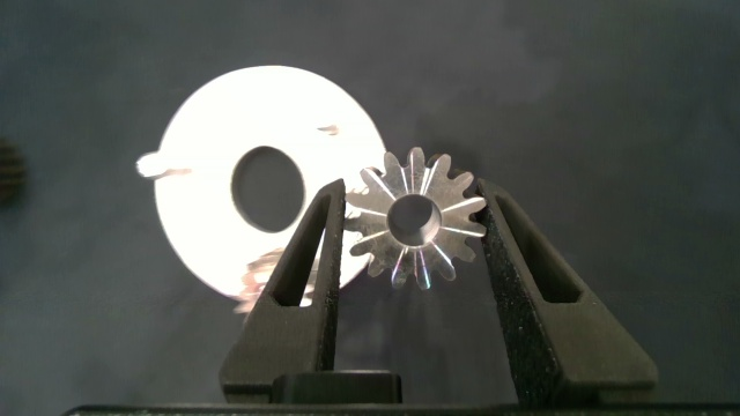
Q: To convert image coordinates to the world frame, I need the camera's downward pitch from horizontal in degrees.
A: 78 degrees
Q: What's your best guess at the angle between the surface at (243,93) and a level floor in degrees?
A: 2 degrees
